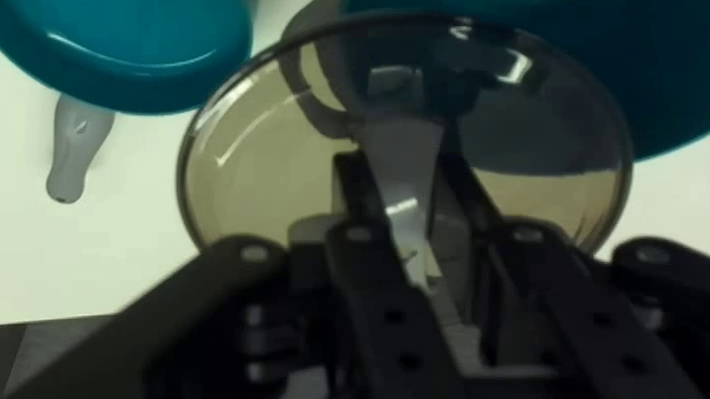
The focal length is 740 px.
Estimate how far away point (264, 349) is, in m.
0.121
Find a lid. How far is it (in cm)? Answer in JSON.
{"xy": [378, 79], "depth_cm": 16.7}
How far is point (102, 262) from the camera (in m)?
0.493
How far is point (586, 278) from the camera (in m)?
0.107
